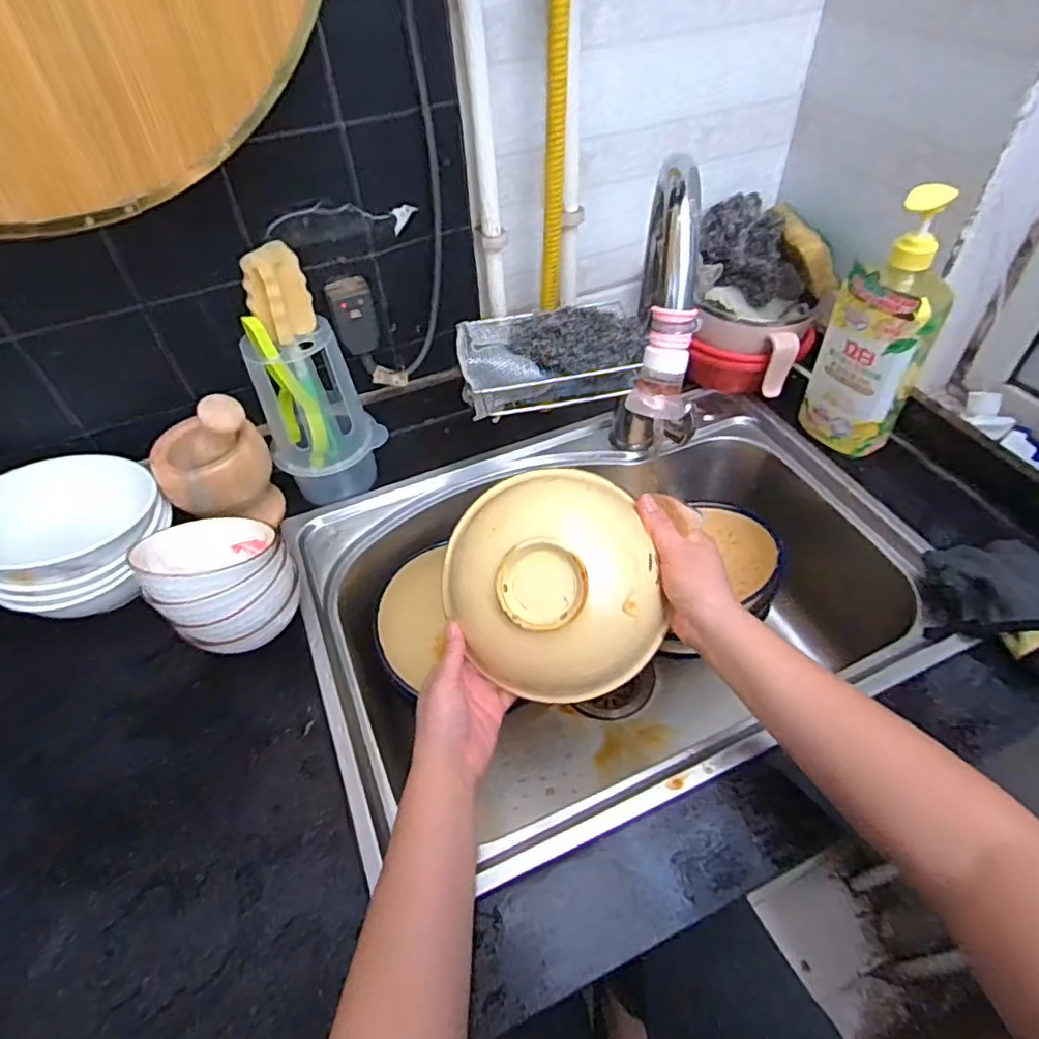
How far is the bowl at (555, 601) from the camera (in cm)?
49.7
